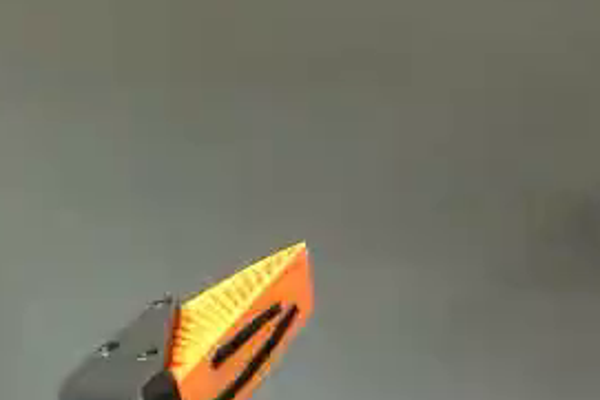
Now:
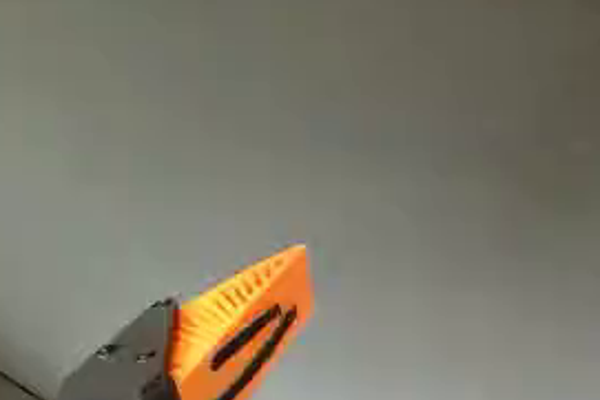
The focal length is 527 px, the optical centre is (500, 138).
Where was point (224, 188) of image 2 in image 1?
[295, 354]
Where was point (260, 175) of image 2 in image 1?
[327, 343]
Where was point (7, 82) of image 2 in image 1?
[152, 266]
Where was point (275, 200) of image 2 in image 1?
[334, 364]
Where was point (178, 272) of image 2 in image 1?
out of view
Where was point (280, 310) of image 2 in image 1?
on the gripper
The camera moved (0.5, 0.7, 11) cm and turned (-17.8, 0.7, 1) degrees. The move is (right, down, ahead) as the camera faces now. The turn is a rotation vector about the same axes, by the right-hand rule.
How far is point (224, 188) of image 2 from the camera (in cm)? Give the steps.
Match in image 1: (295, 354)
Lens distortion: small
Without the rotation = (295, 354) rotated by (17.8, -0.7, -1) degrees = (305, 183)
Disparity in x = 305 - 224 = 81 px
Pixels from centre = 305 - 500 = -195 px
Depth = (focal length * move right - pixels from centre * move ahead) / disparity = (527 * 0.5 - (-195) * 11) / 81 = (263.5 - (-2145)) / 81 = 2408.5 / 81 = 29.7 cm
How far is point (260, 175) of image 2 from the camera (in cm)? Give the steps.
Match in image 1: (327, 343)
Lens distortion: small
Without the rotation = (327, 343) rotated by (17.8, -0.7, -1) degrees = (334, 173)
Disparity in x = 334 - 260 = 74 px
Pixels from centre = 334 - 500 = -166 px
Depth = (focal length * move right - pixels from centre * move ahead) / disparity = (527 * 0.5 - (-166) * 11) / 74 = (263.5 - (-1826)) / 74 = 2089.5 / 74 = 28.2 cm
